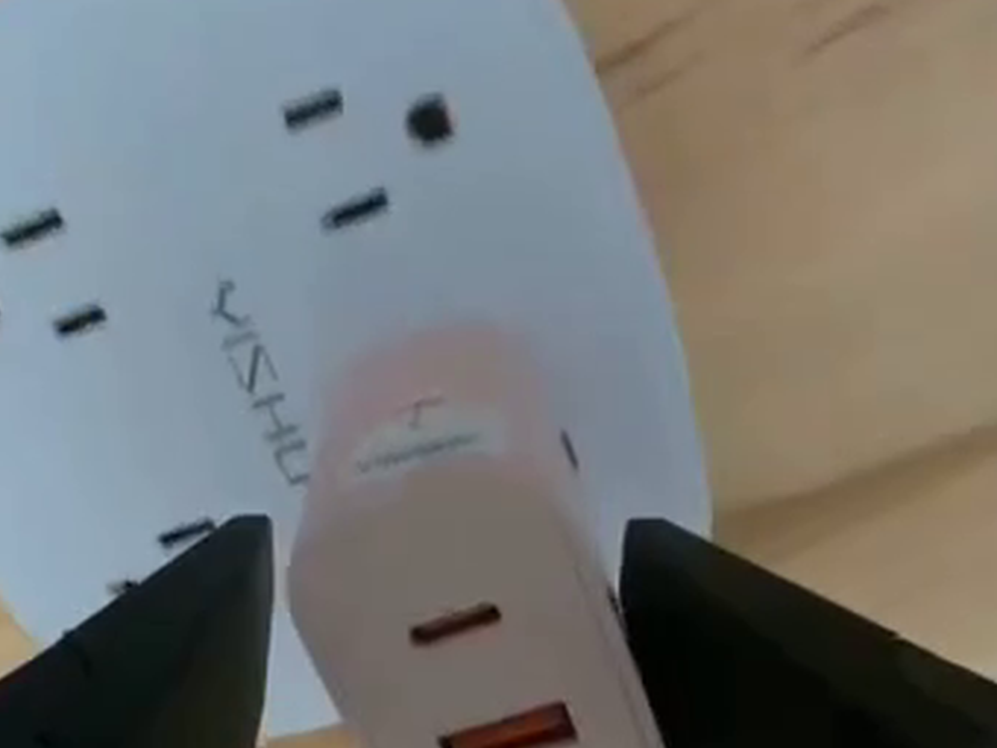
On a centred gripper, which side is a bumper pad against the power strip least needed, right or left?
right
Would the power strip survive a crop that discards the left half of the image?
no
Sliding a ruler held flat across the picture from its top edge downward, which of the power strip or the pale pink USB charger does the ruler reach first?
the power strip
